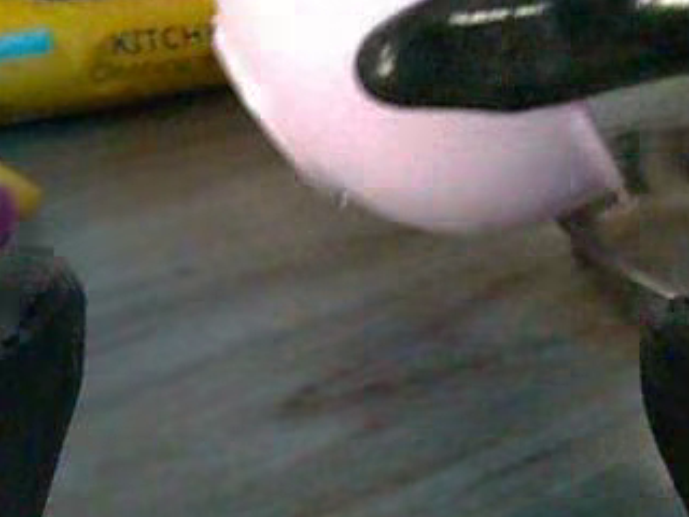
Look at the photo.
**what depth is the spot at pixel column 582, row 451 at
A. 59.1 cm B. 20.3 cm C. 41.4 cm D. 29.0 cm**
B.

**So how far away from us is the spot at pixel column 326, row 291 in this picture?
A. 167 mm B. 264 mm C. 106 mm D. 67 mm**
B.

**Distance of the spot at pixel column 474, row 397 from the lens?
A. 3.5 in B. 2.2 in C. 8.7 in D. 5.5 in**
C.

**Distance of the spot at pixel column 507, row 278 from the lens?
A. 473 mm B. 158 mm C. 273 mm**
C.

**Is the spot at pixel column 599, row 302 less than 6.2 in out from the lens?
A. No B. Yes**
A.

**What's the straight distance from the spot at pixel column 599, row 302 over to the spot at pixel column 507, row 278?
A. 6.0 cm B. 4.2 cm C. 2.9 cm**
C.

